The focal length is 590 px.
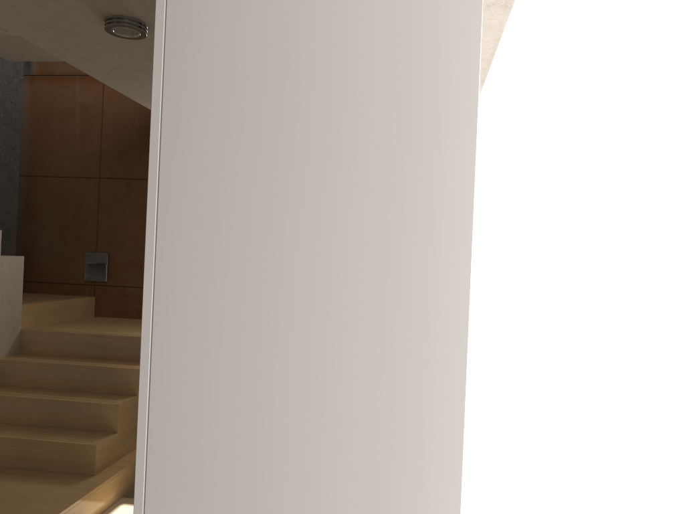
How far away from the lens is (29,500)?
3.13m

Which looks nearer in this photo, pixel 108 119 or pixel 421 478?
pixel 421 478

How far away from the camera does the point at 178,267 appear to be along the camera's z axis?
1.10 metres

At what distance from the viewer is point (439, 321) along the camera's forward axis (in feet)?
3.41

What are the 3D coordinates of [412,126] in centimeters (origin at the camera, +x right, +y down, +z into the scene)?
(12, -23, 105)

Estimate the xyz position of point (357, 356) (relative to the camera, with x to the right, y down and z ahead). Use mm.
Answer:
(27, 177, 1058)

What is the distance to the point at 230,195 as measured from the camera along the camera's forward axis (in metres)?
1.09

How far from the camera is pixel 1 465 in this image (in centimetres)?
359

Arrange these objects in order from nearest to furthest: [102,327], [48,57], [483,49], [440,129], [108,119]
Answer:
[440,129] → [483,49] → [48,57] → [102,327] → [108,119]

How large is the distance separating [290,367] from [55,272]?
5037mm

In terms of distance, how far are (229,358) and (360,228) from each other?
0.34 metres

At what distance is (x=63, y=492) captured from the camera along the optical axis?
3.25 m

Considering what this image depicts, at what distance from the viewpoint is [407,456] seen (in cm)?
104

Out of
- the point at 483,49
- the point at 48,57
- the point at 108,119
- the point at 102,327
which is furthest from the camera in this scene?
the point at 108,119

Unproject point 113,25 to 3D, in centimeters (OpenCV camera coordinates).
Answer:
(-96, -97, 249)

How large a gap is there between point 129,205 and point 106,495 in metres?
2.70

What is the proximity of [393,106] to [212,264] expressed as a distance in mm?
435

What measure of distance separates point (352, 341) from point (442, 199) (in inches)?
11.8

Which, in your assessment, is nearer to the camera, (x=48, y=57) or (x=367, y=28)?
(x=367, y=28)

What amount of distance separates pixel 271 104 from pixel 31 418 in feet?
11.8

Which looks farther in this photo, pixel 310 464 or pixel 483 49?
pixel 483 49

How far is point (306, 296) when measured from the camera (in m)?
1.07

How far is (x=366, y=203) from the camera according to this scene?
1057 millimetres
